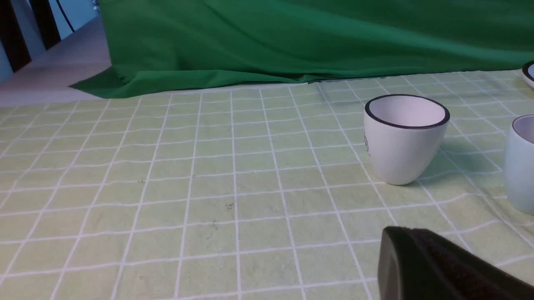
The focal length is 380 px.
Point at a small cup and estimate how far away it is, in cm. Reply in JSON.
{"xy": [522, 163], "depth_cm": 31.6}
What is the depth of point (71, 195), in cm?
38.9
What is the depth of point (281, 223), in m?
0.342
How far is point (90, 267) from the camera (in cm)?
30.7
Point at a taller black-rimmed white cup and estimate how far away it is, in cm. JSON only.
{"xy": [404, 138], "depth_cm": 33.5}
